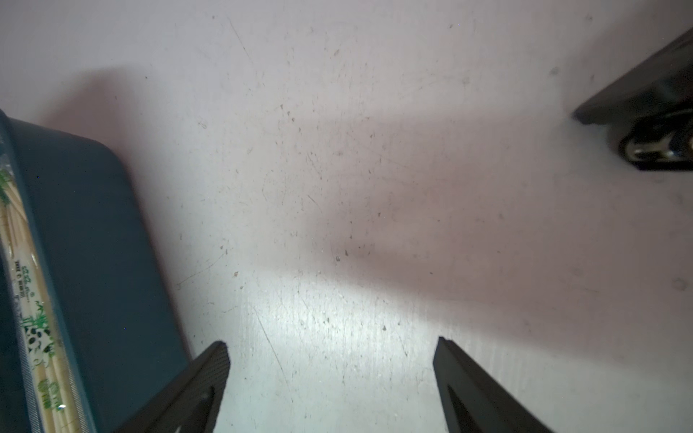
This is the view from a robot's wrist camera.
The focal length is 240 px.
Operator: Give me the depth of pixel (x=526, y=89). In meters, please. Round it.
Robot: 0.11 m
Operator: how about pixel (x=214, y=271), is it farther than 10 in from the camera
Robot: no
